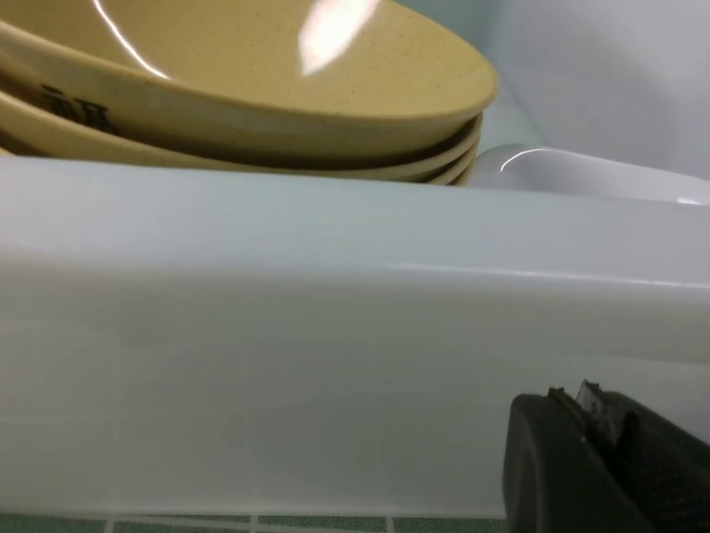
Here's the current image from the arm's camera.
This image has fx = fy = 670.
The camera sees point [541, 89] at a depth of 488 millimeters.
The image puts point [149, 268] at a depth of 115 millimeters.
From the camera's viewpoint, the farther of point [182, 43] and point [379, 286] is point [182, 43].
